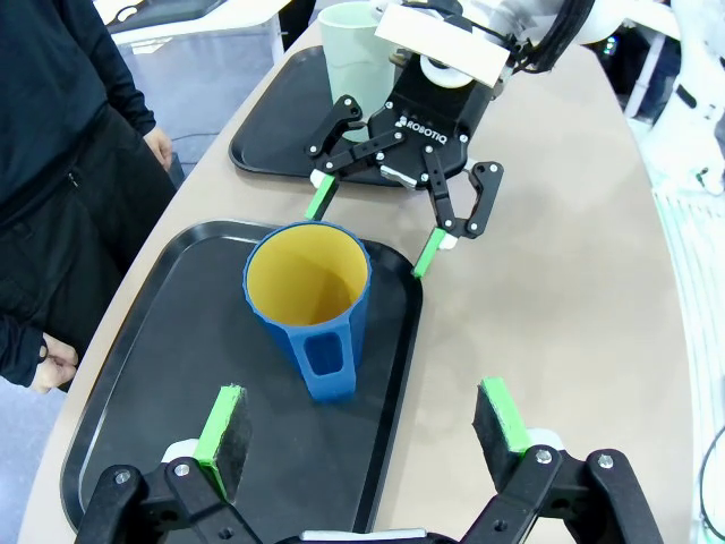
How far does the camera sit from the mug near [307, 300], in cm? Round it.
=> Around 30 centimetres
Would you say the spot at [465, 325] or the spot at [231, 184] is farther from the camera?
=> The spot at [231, 184]
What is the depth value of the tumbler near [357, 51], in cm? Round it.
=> Around 38 centimetres
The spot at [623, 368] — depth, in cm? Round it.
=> Around 32 centimetres
